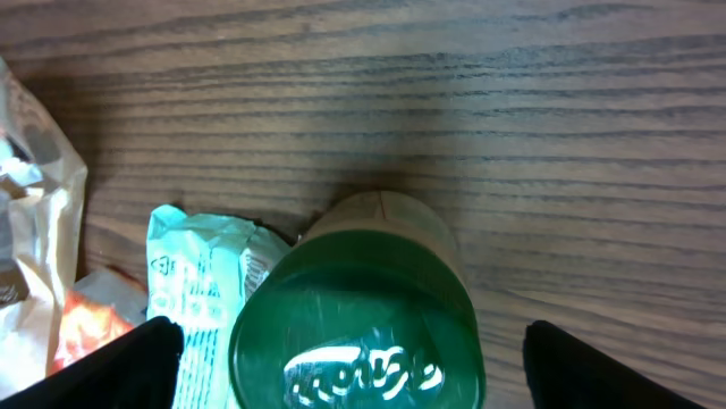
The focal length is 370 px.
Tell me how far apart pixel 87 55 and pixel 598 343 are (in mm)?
272

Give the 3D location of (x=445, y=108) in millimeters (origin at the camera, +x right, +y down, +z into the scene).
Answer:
(36, -39, 153)

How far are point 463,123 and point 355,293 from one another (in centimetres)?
9.8

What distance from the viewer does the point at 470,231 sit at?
0.163m

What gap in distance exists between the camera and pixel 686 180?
0.145 metres

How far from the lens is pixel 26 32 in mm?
175

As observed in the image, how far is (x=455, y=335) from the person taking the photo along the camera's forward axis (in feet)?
0.275

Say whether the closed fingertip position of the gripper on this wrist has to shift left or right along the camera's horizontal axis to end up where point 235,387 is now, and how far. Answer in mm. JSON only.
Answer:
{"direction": "left", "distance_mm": 32}

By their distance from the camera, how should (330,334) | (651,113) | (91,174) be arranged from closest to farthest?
(330,334) < (651,113) < (91,174)

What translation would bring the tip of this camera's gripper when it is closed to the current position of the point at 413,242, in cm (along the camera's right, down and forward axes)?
(1.5, -2.4, 0.6)

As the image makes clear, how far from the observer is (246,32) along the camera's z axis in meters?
0.159

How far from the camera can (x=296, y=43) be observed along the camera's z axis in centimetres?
15.7

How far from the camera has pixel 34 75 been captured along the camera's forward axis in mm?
179

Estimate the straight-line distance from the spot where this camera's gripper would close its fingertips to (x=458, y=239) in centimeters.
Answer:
8.5

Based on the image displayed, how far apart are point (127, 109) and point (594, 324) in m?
0.239

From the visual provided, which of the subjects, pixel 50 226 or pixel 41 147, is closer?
pixel 41 147

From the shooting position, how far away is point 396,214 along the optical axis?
0.421ft

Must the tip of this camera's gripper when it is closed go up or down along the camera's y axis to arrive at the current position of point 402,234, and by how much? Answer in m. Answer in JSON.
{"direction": "up", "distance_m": 0.026}

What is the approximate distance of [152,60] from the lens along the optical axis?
16.8cm

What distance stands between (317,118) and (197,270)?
0.088 metres

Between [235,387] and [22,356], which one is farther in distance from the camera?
[22,356]

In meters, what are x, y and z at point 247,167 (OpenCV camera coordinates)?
(-0.052, -0.017, 0.173)

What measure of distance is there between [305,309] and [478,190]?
0.331ft

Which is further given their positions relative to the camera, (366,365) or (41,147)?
(41,147)

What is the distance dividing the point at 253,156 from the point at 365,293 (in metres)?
0.109

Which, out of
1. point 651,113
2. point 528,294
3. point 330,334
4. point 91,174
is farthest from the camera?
point 91,174

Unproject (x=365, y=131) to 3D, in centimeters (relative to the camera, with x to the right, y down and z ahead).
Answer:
(0.3, -3.1, 16.0)
